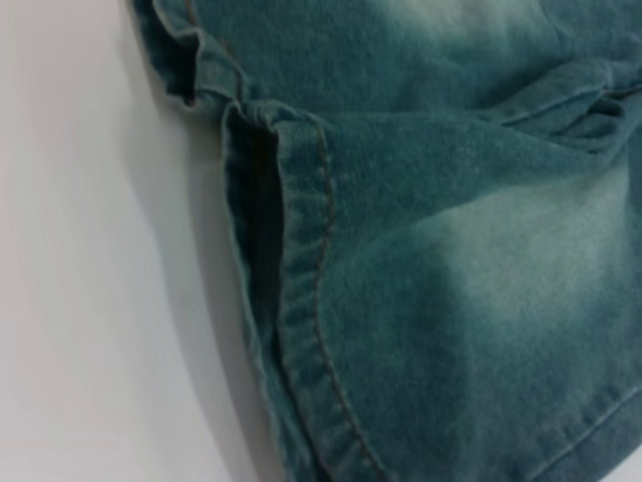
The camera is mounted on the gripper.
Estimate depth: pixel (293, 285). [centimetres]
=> 19.6
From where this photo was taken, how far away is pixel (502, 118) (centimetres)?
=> 27.5
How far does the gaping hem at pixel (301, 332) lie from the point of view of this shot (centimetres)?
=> 19.8
